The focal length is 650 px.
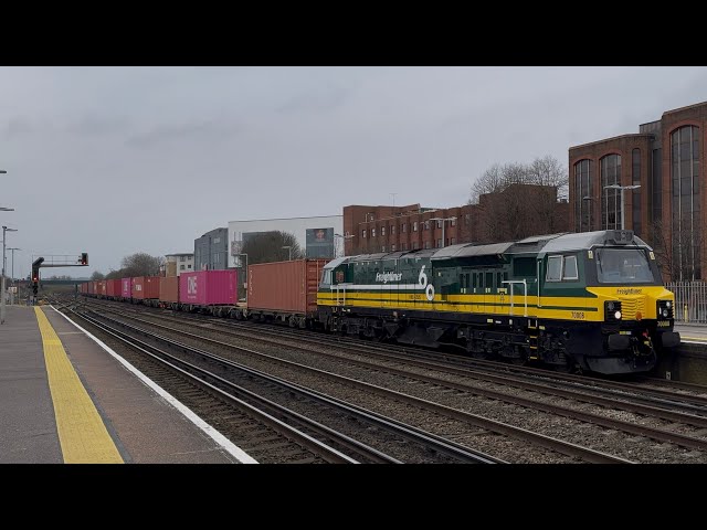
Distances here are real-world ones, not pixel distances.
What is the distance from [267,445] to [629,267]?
10153 mm

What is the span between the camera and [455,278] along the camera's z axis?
2047cm

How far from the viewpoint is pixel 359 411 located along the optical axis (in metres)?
11.8

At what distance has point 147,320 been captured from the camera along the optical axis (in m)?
44.8

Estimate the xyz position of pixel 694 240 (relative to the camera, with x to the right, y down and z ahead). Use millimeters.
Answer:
(22311, -1627, 42375)

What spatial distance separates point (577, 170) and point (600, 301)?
47.9 meters

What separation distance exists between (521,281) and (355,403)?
6416mm

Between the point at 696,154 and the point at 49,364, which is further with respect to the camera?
the point at 696,154

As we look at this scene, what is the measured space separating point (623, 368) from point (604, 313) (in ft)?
4.99

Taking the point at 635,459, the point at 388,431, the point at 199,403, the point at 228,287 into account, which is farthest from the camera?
the point at 228,287

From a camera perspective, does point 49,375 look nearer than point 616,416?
No

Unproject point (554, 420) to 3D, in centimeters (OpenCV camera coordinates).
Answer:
(360, 279, 1162)

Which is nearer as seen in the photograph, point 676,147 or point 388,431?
point 388,431

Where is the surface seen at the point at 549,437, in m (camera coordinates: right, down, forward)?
(2.89, 2.55, 9.53)

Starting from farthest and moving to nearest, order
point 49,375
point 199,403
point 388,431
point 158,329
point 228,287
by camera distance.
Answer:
point 228,287
point 158,329
point 49,375
point 199,403
point 388,431

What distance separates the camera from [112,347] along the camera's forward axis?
25.9 metres

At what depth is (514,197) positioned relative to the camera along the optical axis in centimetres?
5375

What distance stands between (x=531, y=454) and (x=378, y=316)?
16126 mm

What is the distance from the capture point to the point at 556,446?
30.6 feet

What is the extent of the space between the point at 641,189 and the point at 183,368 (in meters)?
46.8

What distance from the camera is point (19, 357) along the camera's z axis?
67.5 ft

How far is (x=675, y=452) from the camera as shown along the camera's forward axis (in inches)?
368

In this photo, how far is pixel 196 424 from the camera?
33.6 ft
